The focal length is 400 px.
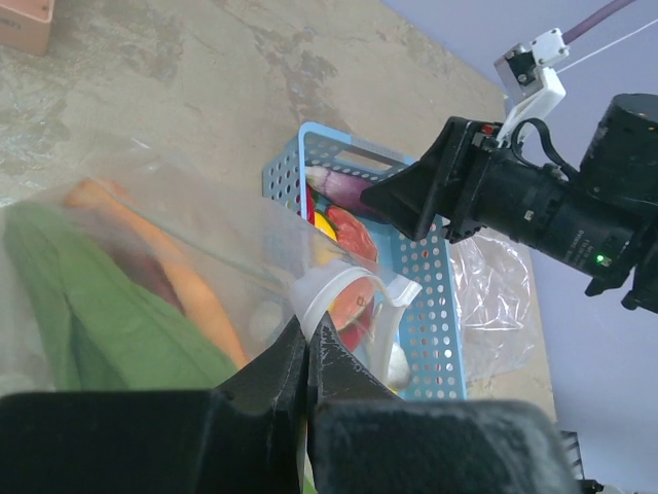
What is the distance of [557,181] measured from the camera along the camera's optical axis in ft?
0.922

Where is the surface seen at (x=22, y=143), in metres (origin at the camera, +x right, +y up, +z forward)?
(-0.231, 0.079, 0.292)

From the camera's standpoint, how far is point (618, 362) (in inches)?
27.94

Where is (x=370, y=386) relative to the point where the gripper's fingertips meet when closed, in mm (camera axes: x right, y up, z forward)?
(15, -2, -69)

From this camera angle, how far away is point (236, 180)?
403 mm

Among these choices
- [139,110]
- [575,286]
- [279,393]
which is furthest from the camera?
[575,286]

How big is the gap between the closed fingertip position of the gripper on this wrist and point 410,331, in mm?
368

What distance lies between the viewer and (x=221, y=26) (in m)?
0.432

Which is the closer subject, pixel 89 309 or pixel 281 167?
pixel 89 309

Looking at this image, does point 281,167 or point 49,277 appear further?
point 281,167

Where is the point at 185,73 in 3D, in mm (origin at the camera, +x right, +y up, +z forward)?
(-147, 174, 391)

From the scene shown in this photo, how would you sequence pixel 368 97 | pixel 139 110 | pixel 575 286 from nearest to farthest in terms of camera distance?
pixel 139 110 → pixel 368 97 → pixel 575 286

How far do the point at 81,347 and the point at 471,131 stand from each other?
0.309 meters

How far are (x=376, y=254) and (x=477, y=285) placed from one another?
26.7cm

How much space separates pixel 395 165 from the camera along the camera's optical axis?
45.4 centimetres

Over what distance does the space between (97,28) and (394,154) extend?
303 millimetres

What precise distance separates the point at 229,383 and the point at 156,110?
1.157 ft

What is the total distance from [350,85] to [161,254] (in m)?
0.378

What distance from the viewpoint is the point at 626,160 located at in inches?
9.44

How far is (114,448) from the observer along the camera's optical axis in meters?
0.030

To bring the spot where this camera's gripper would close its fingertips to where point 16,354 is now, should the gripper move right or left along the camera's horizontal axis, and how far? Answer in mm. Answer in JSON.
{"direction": "left", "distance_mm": 196}

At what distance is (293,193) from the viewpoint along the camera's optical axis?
0.360 metres

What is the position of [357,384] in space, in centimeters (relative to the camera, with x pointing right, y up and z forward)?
(0.5, -2.7, 8.0)

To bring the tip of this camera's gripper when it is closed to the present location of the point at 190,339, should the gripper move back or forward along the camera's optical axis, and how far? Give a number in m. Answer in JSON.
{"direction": "forward", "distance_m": 0.129}

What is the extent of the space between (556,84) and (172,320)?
320 millimetres

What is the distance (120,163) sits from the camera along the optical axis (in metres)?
0.332

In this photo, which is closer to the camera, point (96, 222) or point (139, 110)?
point (96, 222)
